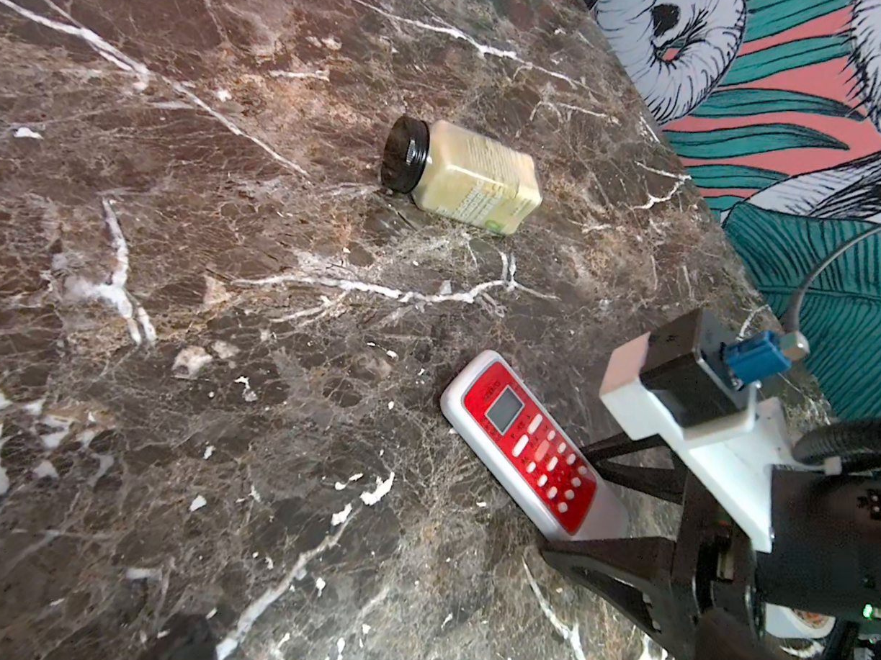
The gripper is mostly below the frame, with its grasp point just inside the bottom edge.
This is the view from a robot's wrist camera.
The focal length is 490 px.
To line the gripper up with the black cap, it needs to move 0.8 inches left.
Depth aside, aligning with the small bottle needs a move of 0.5 inches right and 2.0 inches up.
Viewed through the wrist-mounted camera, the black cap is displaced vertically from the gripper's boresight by 2.7 inches up.
